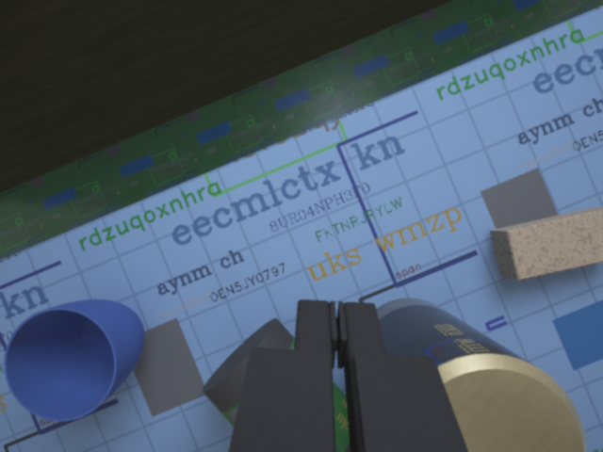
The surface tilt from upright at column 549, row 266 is 90°.
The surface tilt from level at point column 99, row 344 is 0°.
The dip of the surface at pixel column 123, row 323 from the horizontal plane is 85°.
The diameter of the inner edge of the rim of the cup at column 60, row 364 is 6.0 centimeters.
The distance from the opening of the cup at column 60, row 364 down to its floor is 5.0 centimeters.
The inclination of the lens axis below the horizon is 89°.
